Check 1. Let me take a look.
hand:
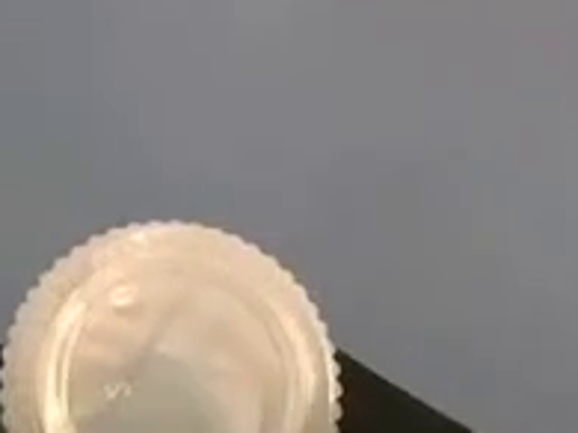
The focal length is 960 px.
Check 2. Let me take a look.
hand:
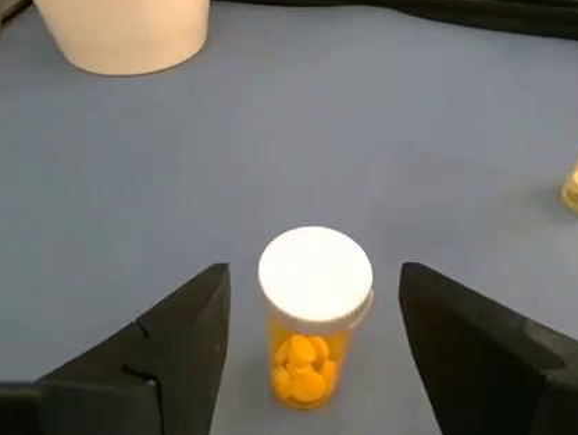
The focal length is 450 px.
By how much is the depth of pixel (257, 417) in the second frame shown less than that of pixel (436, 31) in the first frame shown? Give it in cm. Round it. 3 cm
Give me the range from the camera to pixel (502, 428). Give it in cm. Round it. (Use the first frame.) around 15 cm
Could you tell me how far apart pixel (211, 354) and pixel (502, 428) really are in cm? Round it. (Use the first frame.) around 8 cm
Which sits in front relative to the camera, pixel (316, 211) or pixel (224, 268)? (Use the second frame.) pixel (224, 268)
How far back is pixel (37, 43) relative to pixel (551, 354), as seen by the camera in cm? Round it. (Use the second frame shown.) around 24 cm
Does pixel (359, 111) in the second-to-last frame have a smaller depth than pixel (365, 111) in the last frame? yes
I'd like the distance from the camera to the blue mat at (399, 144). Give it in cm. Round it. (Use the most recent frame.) around 24 cm
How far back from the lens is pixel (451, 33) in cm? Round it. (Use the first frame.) around 17 cm
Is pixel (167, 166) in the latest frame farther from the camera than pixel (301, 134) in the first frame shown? yes
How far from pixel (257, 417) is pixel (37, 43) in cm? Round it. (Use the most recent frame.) around 29 cm
